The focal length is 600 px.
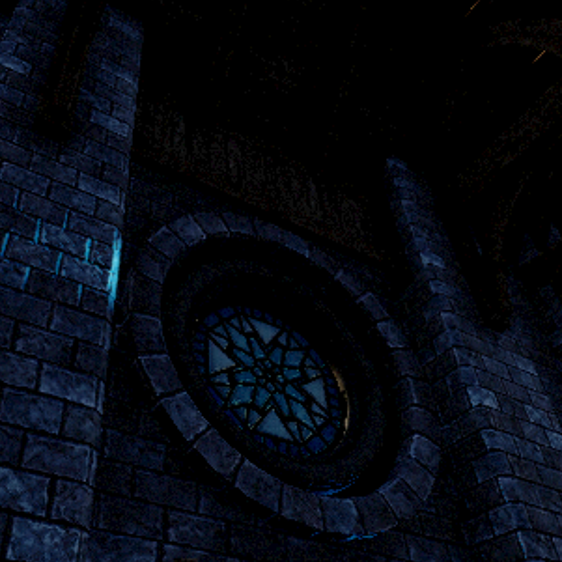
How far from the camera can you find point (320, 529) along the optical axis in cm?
331

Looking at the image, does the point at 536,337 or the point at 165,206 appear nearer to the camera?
the point at 165,206

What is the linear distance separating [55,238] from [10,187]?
0.40 metres

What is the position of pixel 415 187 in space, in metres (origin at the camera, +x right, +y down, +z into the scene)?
(1.32, -0.91, 6.63)

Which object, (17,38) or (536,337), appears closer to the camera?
(17,38)

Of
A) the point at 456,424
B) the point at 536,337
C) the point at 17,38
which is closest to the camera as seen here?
the point at 17,38

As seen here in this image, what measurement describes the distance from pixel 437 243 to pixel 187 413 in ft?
11.6

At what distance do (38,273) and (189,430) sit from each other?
3.86ft

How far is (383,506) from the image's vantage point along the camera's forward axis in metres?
3.72

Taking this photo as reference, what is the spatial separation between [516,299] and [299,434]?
3.78 meters

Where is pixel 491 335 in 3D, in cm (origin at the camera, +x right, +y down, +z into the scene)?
(174, 50, 545)

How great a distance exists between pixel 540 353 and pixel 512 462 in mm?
2388

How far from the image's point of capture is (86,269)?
3156 mm

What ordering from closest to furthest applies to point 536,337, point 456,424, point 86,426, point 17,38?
point 86,426, point 17,38, point 456,424, point 536,337

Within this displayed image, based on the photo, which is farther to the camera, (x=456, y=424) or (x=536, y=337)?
(x=536, y=337)

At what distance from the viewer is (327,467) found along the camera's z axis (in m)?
3.86

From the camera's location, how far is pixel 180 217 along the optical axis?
4.63 meters

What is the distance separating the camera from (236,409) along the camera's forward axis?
13.1ft

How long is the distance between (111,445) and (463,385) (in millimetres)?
2873

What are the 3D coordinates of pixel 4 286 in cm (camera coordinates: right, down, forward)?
(-136, 3, 276)

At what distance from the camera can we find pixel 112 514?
8.99 ft

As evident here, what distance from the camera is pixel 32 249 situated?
302 centimetres

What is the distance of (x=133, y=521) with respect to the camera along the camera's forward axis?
9.13 feet
